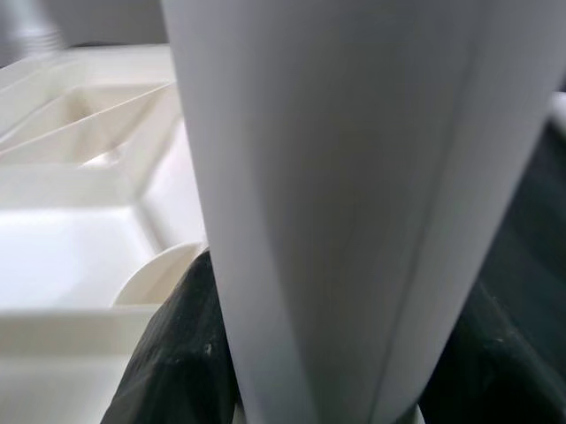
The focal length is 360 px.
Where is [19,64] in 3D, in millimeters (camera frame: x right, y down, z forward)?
(-285, -154, 386)

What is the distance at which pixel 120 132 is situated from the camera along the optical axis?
11.21 inches

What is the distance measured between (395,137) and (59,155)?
272 mm

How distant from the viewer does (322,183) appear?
0.159ft

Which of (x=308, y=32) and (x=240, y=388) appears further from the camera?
(x=240, y=388)

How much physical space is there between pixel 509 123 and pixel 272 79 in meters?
0.03

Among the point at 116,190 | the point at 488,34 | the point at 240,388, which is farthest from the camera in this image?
the point at 116,190

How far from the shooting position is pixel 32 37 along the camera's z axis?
39.6 centimetres

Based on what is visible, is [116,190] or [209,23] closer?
[209,23]

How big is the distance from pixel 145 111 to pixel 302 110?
11.68 inches

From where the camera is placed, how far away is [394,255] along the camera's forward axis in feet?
0.17

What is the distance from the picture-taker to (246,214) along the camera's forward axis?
54 millimetres

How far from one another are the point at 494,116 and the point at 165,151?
9.73 inches

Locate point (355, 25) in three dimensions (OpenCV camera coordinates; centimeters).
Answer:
(0.8, -2.1, 4.0)

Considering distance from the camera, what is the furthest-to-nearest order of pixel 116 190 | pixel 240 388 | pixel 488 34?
pixel 116 190 → pixel 240 388 → pixel 488 34

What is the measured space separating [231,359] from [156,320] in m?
0.01

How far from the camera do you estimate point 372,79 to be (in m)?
0.04

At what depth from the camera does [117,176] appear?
23.5 cm

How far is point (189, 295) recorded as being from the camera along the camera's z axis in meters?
0.06

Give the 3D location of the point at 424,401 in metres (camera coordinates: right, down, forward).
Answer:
(0.025, 0.034, 0.062)

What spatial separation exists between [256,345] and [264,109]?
0.04m

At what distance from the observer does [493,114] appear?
0.04 m
